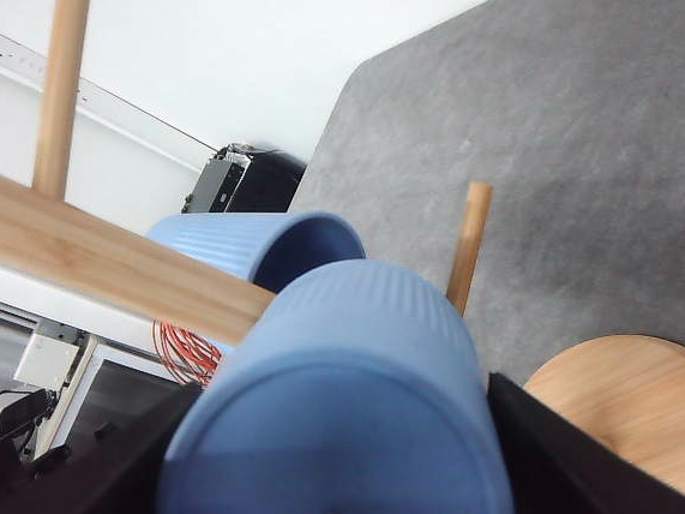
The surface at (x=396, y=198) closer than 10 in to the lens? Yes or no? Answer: No.
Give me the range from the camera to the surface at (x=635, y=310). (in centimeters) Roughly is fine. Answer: 33 cm.
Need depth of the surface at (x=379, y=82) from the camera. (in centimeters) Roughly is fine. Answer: 82 cm.
